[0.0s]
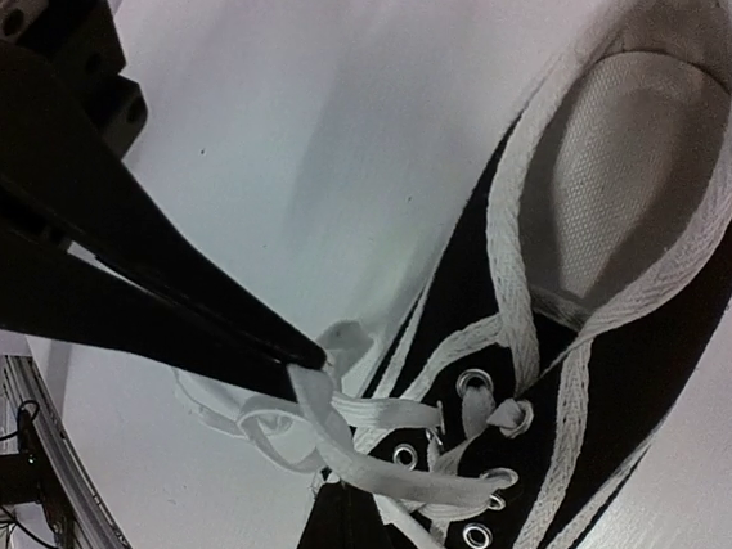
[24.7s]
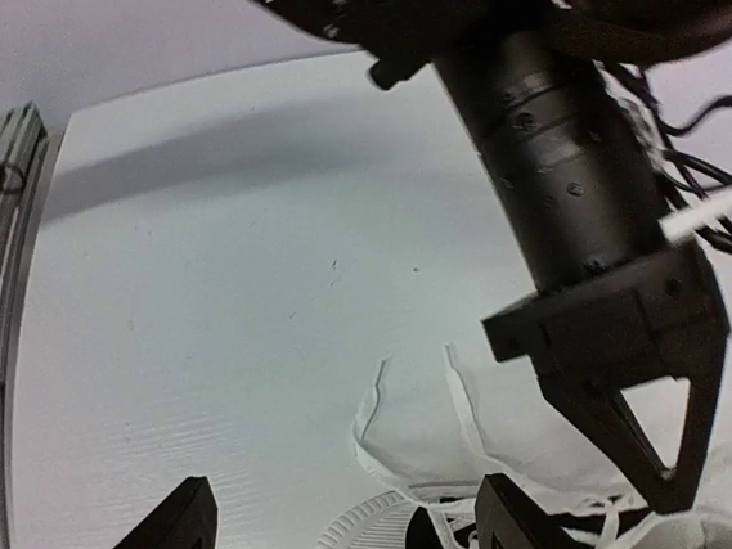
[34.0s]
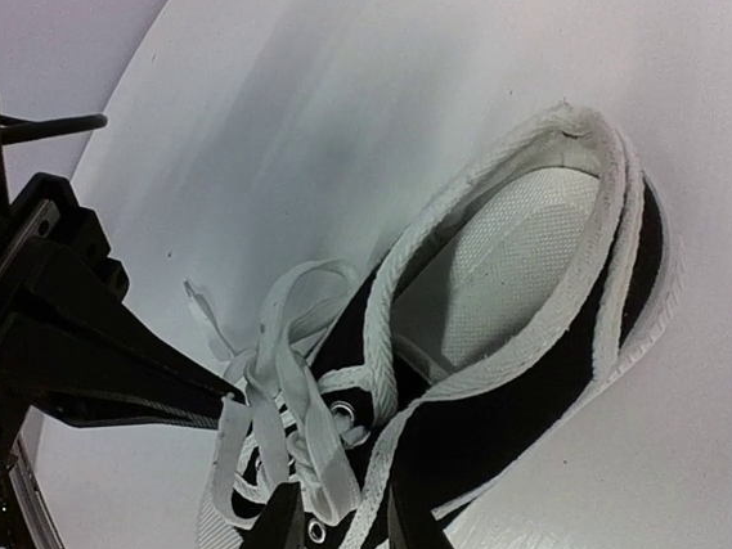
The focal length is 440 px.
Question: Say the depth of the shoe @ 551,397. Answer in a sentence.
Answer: The depth of the shoe @ 551,397 is 9.6 centimetres.

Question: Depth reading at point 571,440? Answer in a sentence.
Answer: The distance from the camera to point 571,440 is 14.0 centimetres.

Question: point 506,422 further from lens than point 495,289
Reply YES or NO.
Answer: NO

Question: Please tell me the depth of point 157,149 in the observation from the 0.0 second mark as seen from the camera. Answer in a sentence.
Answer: The depth of point 157,149 in the observation from the 0.0 second mark is 30.6 centimetres.

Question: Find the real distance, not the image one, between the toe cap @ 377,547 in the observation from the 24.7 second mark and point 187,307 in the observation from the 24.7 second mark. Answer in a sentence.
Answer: The vector from the toe cap @ 377,547 in the observation from the 24.7 second mark to point 187,307 in the observation from the 24.7 second mark has a length of 21.3 centimetres.

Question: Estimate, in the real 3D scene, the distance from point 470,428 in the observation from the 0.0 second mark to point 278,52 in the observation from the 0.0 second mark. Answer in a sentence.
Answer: Taking depth into account, point 470,428 in the observation from the 0.0 second mark and point 278,52 in the observation from the 0.0 second mark are 23.5 centimetres apart.

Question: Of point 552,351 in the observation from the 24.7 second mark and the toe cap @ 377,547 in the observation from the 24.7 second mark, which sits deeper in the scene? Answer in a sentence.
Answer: Of point 552,351 in the observation from the 24.7 second mark and the toe cap @ 377,547 in the observation from the 24.7 second mark, the more remote from the camera is the toe cap @ 377,547 in the observation from the 24.7 second mark.

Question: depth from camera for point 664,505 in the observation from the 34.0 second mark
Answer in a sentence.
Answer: Looking through the camera, point 664,505 in the observation from the 34.0 second mark is about 11.5 centimetres away.

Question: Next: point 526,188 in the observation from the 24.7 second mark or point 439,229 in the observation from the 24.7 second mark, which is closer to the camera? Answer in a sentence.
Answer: Of point 526,188 in the observation from the 24.7 second mark and point 439,229 in the observation from the 24.7 second mark, the camera is closer to point 526,188 in the observation from the 24.7 second mark.

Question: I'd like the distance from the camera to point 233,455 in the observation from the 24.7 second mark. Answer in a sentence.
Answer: The estimated depth of point 233,455 in the observation from the 24.7 second mark from the camera is 25.2 centimetres.

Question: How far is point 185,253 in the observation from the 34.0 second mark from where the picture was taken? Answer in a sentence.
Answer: The distance from the camera to point 185,253 in the observation from the 34.0 second mark is 28.9 centimetres.

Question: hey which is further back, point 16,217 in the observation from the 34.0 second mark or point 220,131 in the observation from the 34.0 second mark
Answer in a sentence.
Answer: Of point 16,217 in the observation from the 34.0 second mark and point 220,131 in the observation from the 34.0 second mark, the one with the larger depth is point 220,131 in the observation from the 34.0 second mark.

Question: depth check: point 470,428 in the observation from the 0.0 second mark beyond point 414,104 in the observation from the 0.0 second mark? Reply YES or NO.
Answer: NO

